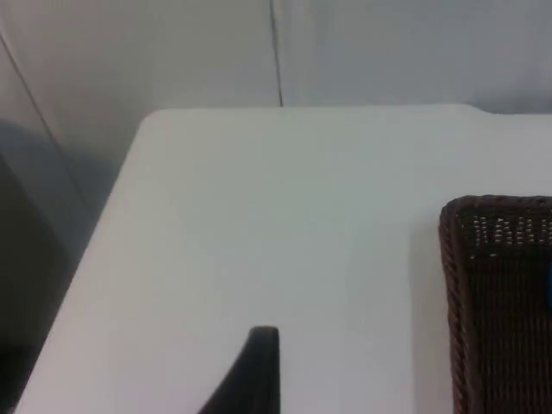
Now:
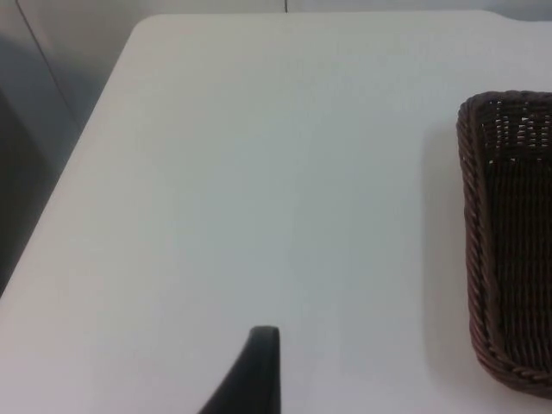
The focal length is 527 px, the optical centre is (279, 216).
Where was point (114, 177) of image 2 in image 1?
[125, 274]
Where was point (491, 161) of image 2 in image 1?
[472, 257]
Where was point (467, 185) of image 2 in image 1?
[449, 289]
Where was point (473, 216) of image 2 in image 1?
[456, 321]
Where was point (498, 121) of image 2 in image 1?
[476, 222]
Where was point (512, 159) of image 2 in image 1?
[492, 255]
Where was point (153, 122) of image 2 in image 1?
[161, 219]
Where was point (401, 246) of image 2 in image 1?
[392, 342]
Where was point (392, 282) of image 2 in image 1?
[385, 379]
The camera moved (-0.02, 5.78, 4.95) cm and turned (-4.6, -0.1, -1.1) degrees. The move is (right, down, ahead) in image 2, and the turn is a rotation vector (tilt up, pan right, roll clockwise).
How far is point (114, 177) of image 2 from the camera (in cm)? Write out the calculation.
In image 1: (125, 274)
Lens distortion: small
Corrected for the turn = (125, 274) rotated by (4.6, 0.1, 1.1) degrees = (126, 229)
Parallax in y = 229 - 177 = 52 px
Pixels from centre = 229 - 216 = 13 px
Depth = (focal length · move down - pixels from centre · move ahead) / parallax = (527 · 5.78 - 13 · 4.95) / 52 = (3046.06 - 64.35) / 52 = 2981.71 / 52 = 57.3 cm
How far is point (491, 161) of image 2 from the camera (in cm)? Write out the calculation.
In image 1: (472, 257)
Lens distortion: small
Corrected for the turn = (472, 257) rotated by (4.6, 0.1, 1.1) degrees = (472, 218)
Parallax in y = 218 - 161 = 57 px
Pixels from centre = 218 - 216 = 2 px
Depth = (focal length · move down - pixels from centre · move ahead) / parallax = (527 · 5.78 - 2 · 4.95) / 57 = (3046.06 - 9.9) / 57 = 3036.16 / 57 = 53.3 cm
